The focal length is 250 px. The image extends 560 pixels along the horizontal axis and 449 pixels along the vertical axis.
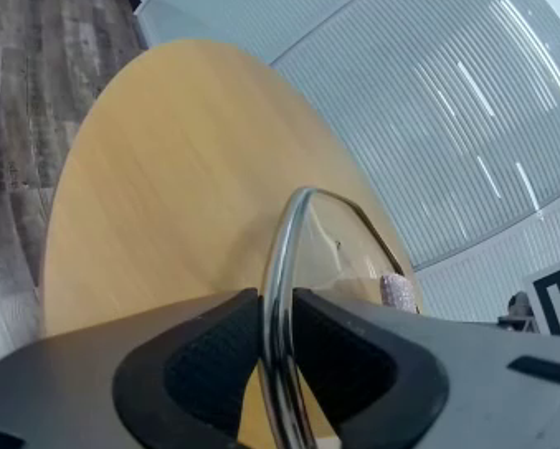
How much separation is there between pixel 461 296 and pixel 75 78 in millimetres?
1859

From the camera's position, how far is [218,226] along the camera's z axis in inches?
7.53

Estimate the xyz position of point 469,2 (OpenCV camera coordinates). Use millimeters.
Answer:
(734, -776, 560)

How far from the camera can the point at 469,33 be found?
609mm

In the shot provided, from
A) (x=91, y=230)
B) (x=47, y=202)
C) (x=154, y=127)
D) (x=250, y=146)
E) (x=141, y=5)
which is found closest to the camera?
(x=91, y=230)

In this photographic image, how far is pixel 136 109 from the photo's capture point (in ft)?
0.524

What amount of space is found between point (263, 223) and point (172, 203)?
10.0 cm

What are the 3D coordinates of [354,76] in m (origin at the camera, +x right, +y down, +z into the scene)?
(0.299, -0.564, 0.835)

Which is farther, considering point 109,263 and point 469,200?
point 469,200

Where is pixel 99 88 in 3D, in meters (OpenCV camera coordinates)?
(-0.822, -0.582, 0.852)

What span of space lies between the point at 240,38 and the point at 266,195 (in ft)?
3.671

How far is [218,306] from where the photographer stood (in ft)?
0.313

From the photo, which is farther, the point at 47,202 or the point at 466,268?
the point at 466,268

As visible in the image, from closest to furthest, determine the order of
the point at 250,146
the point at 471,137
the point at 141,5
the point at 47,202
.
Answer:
the point at 250,146 → the point at 47,202 → the point at 471,137 → the point at 141,5

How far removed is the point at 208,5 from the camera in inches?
38.76

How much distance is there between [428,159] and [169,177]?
3.040 feet

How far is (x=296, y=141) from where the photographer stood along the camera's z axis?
0.427 m

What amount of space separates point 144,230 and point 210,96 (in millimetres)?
193

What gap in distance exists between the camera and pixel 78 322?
9.2cm

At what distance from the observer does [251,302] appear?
10.6 cm

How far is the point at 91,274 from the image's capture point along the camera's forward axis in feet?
0.344

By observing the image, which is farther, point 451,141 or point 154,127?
point 451,141

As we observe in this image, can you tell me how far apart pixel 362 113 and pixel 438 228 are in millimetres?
531
